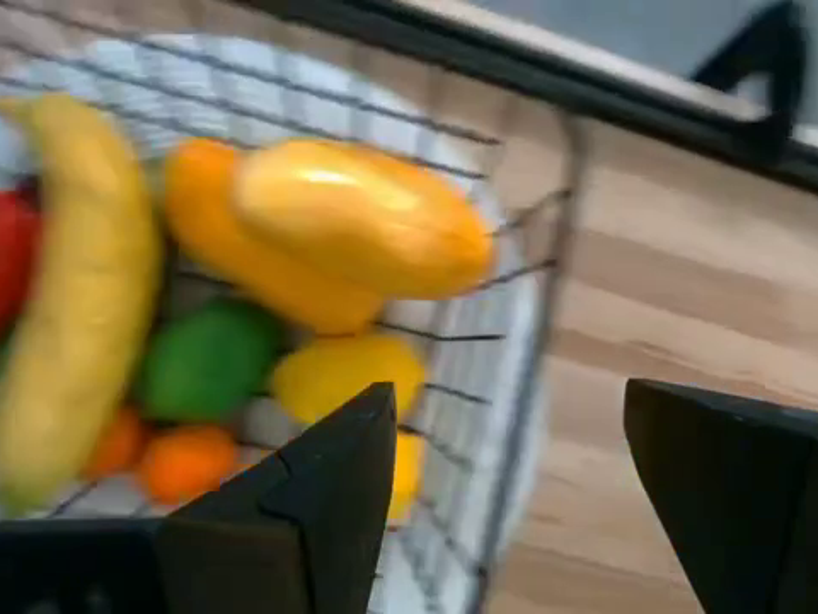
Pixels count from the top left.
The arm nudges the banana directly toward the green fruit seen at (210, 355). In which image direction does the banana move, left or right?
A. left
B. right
B
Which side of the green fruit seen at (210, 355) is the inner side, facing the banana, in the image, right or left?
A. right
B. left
B
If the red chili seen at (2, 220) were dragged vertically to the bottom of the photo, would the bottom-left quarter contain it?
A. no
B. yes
B
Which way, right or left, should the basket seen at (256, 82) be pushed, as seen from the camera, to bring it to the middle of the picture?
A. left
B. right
B
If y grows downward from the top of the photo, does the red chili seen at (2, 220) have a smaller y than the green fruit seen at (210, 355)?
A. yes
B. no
A
